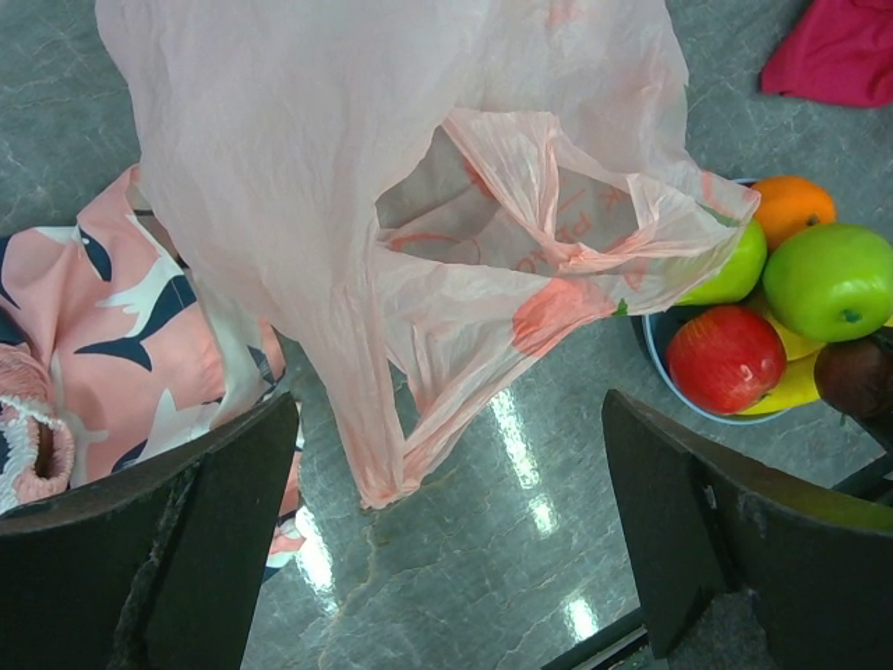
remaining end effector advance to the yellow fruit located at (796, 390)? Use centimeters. 16.3 cm
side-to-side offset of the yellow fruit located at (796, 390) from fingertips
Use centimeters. right by 27.4 cm
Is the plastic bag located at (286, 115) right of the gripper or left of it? left
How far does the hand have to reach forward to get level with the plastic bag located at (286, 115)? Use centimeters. 10.3 cm
